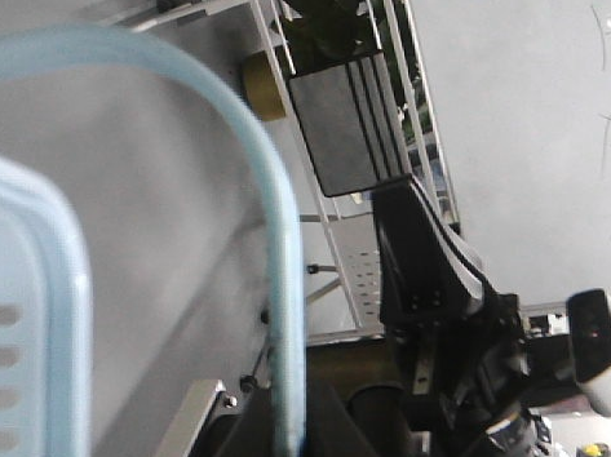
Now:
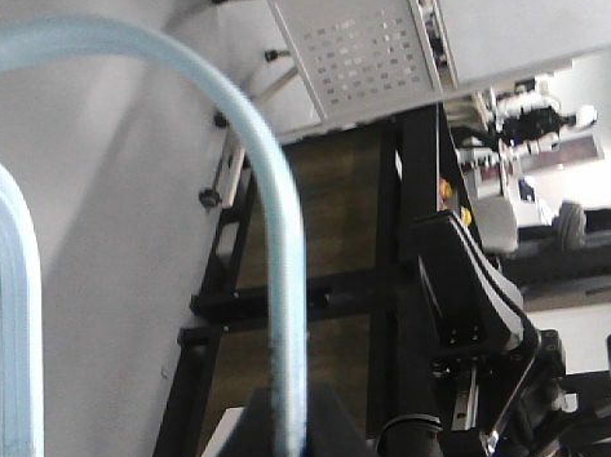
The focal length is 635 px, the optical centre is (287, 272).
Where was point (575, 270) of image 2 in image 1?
out of view
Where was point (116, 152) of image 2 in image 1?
[180, 331]
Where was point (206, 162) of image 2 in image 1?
[249, 351]
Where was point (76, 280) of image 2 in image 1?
[129, 438]
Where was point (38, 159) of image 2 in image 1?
[121, 327]
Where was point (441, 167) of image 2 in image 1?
hidden
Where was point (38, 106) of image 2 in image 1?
[129, 284]
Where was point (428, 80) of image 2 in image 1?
hidden
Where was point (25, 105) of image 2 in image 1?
[121, 282]
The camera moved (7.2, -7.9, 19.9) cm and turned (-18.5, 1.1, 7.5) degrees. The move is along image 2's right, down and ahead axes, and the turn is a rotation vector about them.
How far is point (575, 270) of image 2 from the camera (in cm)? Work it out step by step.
In image 1: out of view, so can't triangulate
Depth by eye ~ 143.6 cm
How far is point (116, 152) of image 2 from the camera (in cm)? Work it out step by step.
In image 1: (180, 331)
Lens distortion: small
Without the rotation = (180, 331) rotated by (18.5, -1.1, -7.5) degrees = (160, 138)
Disparity in x = 160 - 116 = 44 px
Pixels from centre = 160 - 287 = -127 px
Depth = (focal length * move right - pixels from centre * move ahead) / disparity = (635 * 7.2 - (-127) * 19.9) / 44 = (4572 - (-2527.3)) / 44 = 7099.3 / 44 = 161.3 cm
